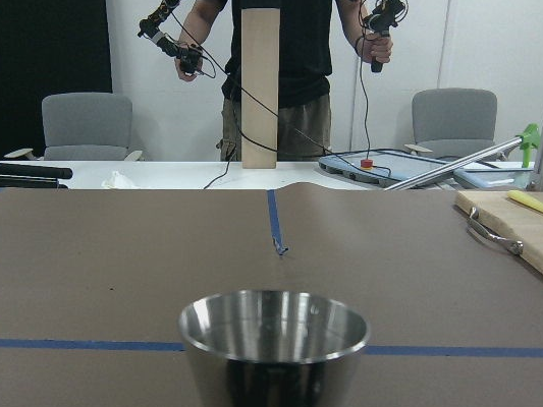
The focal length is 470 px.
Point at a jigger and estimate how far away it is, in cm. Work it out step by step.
Position in the image: (292, 365)
Endpoints: (197, 384), (347, 384)
Span in pixels = 347 - 197 = 150 px
Real span: about 5.8 cm
Depth = focal length * real span / span in pixels = 470 * 5.8 / 150 = 18.2 cm
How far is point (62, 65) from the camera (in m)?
2.32
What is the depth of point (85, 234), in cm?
52.6
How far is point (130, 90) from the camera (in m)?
2.46
